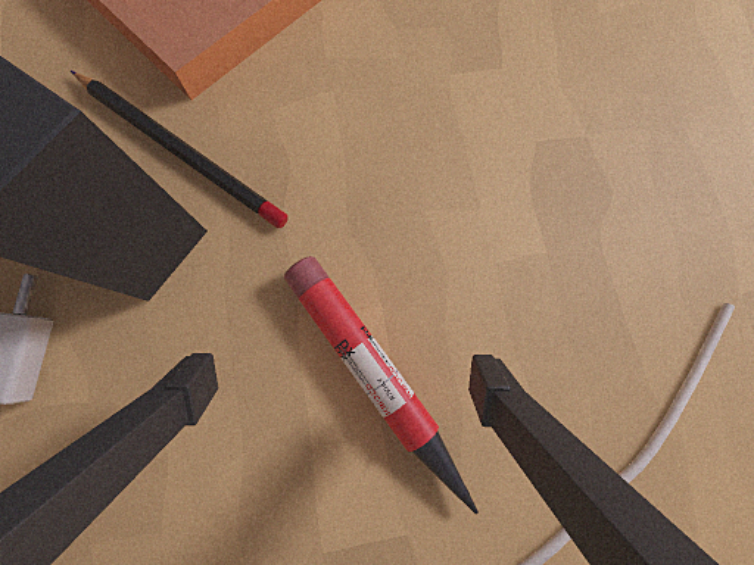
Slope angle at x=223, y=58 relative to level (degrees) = 90 deg
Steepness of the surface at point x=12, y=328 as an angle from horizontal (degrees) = 1 deg
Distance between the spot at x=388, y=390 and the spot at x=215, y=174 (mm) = 119 millimetres
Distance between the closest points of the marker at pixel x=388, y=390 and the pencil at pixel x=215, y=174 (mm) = 20 millimetres
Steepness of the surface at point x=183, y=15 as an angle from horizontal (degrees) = 0 deg
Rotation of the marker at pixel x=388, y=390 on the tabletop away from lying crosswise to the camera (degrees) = 53 deg
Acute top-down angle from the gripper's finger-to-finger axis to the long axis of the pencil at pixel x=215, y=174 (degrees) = 35 deg
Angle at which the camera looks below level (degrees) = 78 deg
